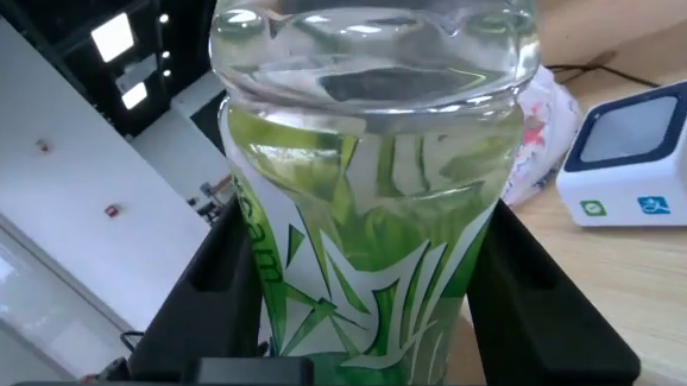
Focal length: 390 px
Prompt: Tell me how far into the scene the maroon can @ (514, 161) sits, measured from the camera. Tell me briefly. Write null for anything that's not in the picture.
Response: null

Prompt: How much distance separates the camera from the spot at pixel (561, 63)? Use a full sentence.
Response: The photo places the spot at pixel (561, 63) at a depth of 733mm.

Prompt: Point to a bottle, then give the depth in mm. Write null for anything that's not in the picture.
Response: (370, 214), 74mm

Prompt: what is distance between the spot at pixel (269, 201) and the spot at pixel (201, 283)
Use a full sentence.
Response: The straight-line distance between the spot at pixel (269, 201) and the spot at pixel (201, 283) is 26mm.

